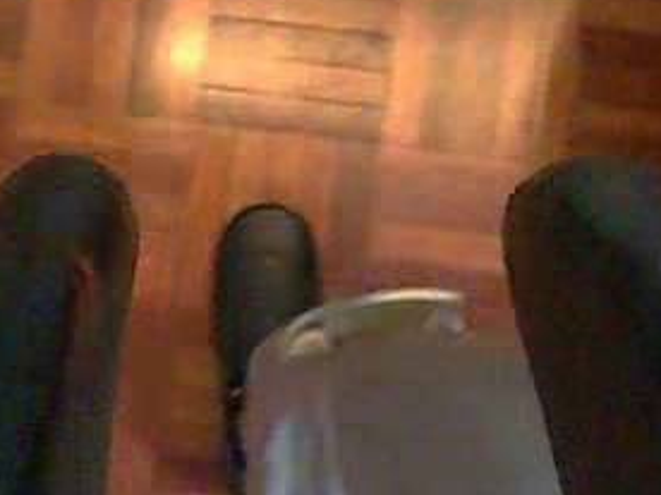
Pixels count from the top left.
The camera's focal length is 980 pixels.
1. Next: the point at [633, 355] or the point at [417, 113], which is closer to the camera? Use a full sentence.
In the comparison between the point at [633, 355] and the point at [417, 113], the closer to the camera is the point at [633, 355].
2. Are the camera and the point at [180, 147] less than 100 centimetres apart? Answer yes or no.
Yes
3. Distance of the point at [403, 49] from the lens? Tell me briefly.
The depth of the point at [403, 49] is 63.5 centimetres.
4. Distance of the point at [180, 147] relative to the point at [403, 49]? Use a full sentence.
The Euclidean distance from the point at [403, 49] to the point at [180, 147] measures 16.0 centimetres.
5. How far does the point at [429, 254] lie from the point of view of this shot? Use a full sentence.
The camera sees the point at [429, 254] at a depth of 64.7 centimetres.
